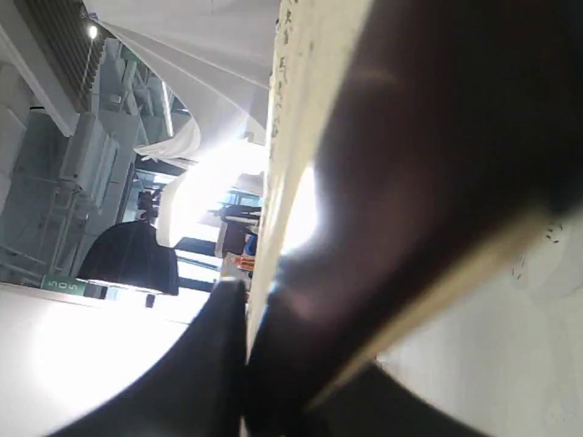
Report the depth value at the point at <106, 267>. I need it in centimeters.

416.0 centimeters

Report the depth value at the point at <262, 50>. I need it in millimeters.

1890 millimeters

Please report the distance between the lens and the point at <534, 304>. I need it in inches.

23.3 inches

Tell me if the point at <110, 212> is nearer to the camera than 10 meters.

Yes

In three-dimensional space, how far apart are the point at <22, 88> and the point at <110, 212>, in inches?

68.4 inches

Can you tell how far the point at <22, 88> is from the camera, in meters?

4.699 meters

